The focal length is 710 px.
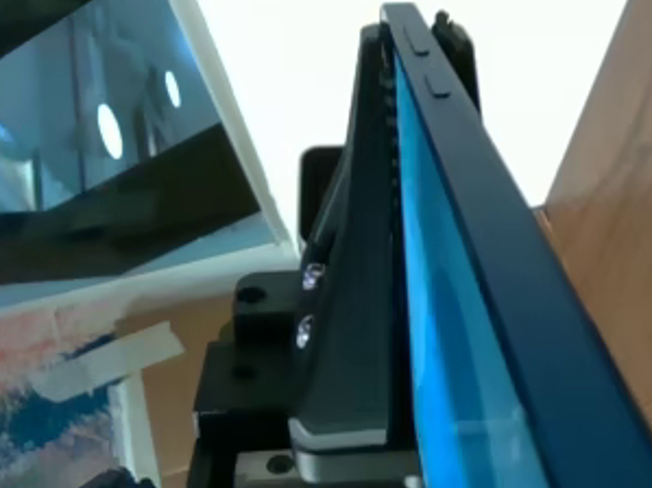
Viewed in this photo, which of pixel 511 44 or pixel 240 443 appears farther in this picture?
pixel 511 44

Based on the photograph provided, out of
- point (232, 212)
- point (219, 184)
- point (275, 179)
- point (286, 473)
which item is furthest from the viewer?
point (232, 212)

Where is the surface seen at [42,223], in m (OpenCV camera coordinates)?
(-0.353, -0.026, 0.943)

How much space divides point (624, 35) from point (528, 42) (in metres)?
0.089

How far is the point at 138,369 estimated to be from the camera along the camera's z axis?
3.308 feet

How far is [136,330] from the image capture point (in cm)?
103.5

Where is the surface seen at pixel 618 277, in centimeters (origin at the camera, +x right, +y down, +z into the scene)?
(32.8, 3.8, 76.0)

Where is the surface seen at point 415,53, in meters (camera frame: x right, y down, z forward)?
(0.016, -0.033, 0.121)

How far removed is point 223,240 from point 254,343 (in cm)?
87.4

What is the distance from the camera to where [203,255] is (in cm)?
108.1

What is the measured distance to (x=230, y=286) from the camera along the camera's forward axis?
106.3 cm

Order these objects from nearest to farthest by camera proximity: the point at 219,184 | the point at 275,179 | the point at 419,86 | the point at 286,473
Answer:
1. the point at 419,86
2. the point at 286,473
3. the point at 275,179
4. the point at 219,184

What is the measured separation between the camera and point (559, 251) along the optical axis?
94.8 cm

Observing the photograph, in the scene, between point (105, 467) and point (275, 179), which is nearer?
point (275, 179)

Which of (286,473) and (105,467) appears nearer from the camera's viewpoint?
(286,473)

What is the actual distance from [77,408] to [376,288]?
3.079ft

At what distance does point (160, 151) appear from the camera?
33.29 inches

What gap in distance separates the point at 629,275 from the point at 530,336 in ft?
2.392

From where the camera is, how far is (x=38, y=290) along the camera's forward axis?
3.537ft

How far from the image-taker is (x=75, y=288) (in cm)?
107.8

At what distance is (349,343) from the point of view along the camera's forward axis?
0.132 metres

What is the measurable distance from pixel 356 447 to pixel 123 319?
956 mm

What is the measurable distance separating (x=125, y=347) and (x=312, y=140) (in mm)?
480
